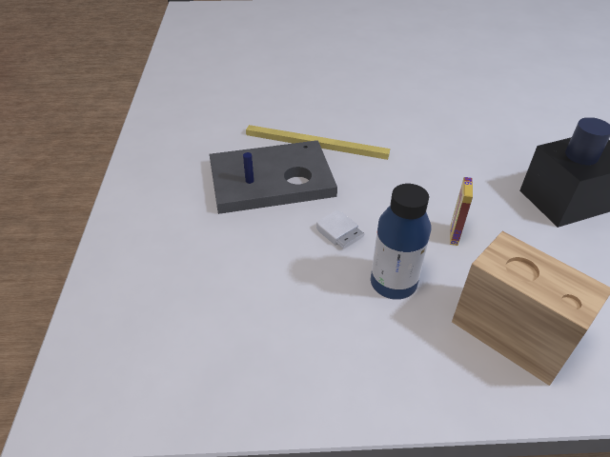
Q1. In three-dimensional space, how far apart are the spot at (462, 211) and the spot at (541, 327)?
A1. 14.2 centimetres

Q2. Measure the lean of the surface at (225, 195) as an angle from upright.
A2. 90°

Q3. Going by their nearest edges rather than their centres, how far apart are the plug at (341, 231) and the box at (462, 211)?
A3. 8.8 centimetres

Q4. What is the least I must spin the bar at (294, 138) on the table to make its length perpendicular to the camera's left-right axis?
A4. 74°

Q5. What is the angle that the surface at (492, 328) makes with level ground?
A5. 90°

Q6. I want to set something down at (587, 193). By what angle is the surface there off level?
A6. 90°

